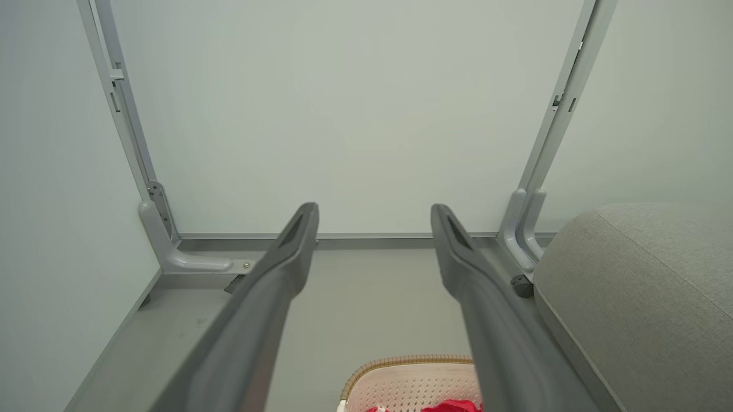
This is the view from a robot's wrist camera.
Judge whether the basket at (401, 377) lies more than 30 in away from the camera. no
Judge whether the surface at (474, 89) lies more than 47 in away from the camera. no
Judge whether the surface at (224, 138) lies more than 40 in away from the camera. no
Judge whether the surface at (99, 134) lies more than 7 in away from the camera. yes
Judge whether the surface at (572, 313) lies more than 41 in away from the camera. no
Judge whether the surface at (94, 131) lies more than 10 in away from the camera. yes
